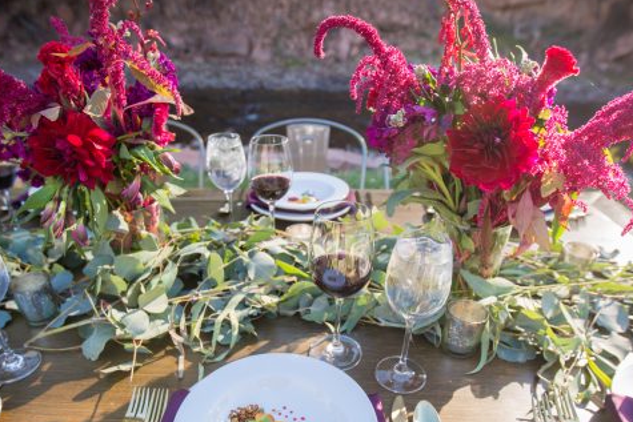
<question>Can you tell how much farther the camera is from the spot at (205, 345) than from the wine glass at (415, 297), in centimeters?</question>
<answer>~12.1 cm</answer>
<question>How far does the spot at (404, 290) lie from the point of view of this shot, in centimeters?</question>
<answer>~69.4 cm</answer>
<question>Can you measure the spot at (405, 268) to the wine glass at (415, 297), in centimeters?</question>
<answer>~3.9 cm</answer>
